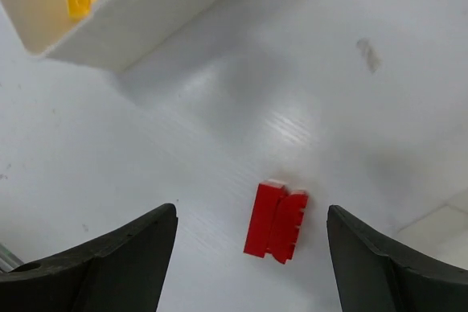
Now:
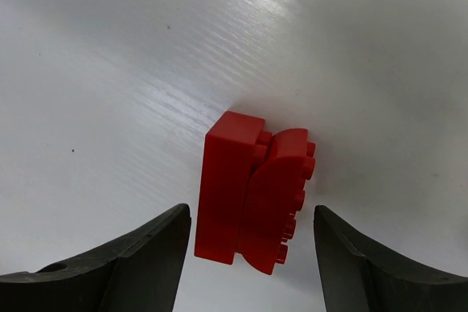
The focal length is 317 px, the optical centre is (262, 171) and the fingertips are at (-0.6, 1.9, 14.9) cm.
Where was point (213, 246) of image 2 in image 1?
[254, 246]
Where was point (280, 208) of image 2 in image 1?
[291, 223]
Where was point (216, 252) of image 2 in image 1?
[255, 250]
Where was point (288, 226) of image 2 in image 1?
[294, 234]
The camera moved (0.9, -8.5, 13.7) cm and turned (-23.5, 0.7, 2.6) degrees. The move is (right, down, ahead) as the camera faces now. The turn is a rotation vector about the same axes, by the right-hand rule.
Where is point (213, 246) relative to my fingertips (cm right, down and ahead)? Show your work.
Match in image 1: (254, 246)
Lens distortion: small
Corrected for the turn = (254, 246) rotated by (23.5, -0.7, -2.6) degrees = (251, 114)
Parallax in y = 114 − 246 = -132 px
Pixels from centre = 114 − 171 = -57 px
Depth = (focal length × move down − pixels from centre × move ahead) ÷ parallax = (317 × (-8.5) − (-57) × 13.7) ÷ (-132) = (-2694.5 − (-780.9)) ÷ (-132) = -1913.6 ÷ (-132) = 14.5 cm
Right of the camera = (x − centre x) × depth ÷ focal length = (213 − 262) × 14.5 ÷ 317 = -2.2 cm
Down from the camera = (y − centre y) × depth ÷ focal length = (246 − 171) × 14.5 ÷ 317 = 3.4 cm
Offset = (right, down, depth) − fingertips = (-2.2, 3.4, 14.5) − (-0.6, 1.9, 14.9) = (-1.6, 1.5, -0.4) cm
Would the fingertips close on that exact spot? yes
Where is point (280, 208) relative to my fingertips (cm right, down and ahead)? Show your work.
Match in image 1: (291, 223)
Lens distortion: small
Corrected for the turn = (291, 223) rotated by (23.5, -0.7, -2.6) degrees = (287, 90)
Parallax in y = 90 − 208 = -118 px
Pixels from centre = 90 − 171 = -81 px
Depth = (focal length × move down − pixels from centre × move ahead) ÷ parallax = (317 × (-8.5) − (-81) × 13.7) ÷ (-118) = (-2694.5 − (-1109.7)) ÷ (-118) = -1584.8 ÷ (-118) = 13.4 cm
Right of the camera = (x − centre x) × depth ÷ focal length = (280 − 262) × 13.4 ÷ 317 = 0.8 cm
Down from the camera = (y − centre y) × depth ÷ focal length = (208 − 171) × 13.4 ÷ 317 = 1.6 cm
Offset = (right, down, depth) − fingertips = (0.8, 1.6, 13.4) − (-0.6, 1.9, 14.9) = (1.4, -0.3, -1.5) cm
Would the fingertips close on that exact spot? maybe
